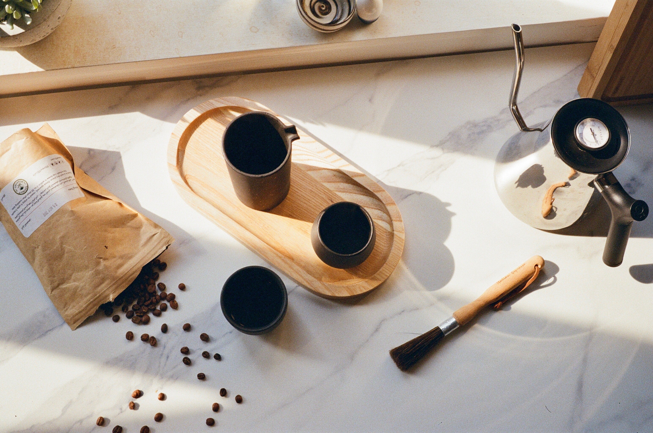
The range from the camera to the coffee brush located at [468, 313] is 61 cm.
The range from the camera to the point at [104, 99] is 72 cm.
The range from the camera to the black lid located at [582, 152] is 56 cm.
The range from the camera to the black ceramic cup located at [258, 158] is 64 cm.
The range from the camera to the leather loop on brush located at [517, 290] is 63 cm.
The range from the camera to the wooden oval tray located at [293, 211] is 65 cm.
